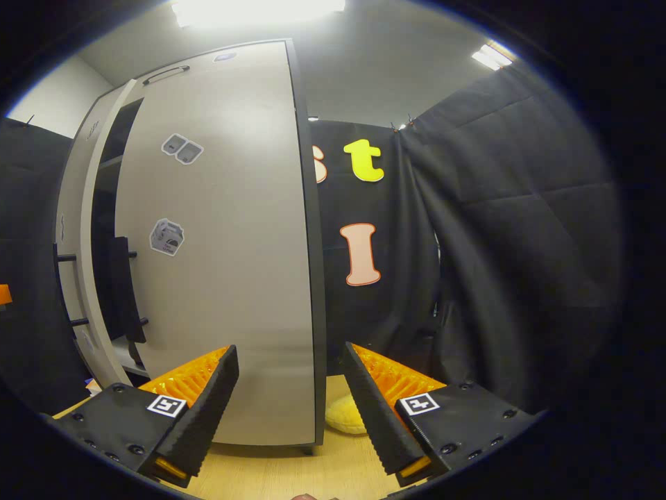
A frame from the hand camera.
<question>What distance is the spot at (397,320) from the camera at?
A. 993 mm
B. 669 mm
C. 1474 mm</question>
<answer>A</answer>
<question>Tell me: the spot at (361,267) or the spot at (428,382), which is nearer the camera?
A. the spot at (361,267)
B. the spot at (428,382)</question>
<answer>B</answer>
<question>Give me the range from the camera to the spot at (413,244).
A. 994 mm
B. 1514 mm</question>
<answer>A</answer>
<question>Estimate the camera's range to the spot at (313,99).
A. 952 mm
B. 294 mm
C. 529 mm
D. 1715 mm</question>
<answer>A</answer>
